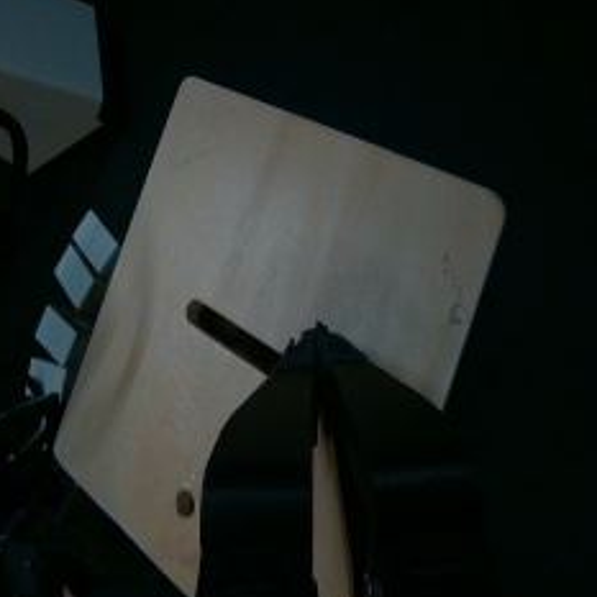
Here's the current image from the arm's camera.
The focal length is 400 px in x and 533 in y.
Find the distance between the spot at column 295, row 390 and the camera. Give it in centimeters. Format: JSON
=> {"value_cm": 10.1}
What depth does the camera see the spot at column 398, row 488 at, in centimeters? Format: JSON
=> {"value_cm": 7.1}
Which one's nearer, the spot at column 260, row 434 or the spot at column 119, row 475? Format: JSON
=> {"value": "spot at column 260, row 434"}
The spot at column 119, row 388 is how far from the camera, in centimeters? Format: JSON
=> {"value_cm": 20.5}
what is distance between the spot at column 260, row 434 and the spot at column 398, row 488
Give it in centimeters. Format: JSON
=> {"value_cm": 2.9}
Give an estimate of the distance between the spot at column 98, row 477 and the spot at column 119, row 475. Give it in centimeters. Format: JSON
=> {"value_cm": 1.4}
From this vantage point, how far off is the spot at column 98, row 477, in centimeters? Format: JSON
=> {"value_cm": 20.1}
